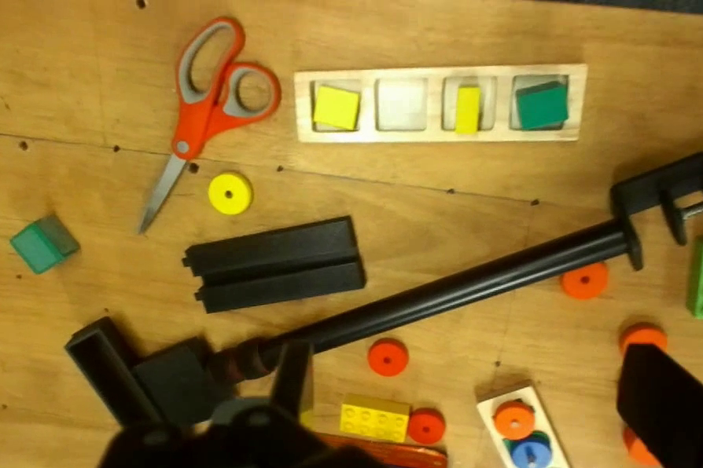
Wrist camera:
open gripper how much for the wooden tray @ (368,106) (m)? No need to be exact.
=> 0.05
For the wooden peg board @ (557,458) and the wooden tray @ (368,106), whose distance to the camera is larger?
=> wooden peg board
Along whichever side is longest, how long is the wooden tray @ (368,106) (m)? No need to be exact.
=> 0.22
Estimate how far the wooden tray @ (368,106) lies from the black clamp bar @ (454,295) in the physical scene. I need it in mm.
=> 165
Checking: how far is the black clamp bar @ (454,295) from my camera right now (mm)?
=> 472
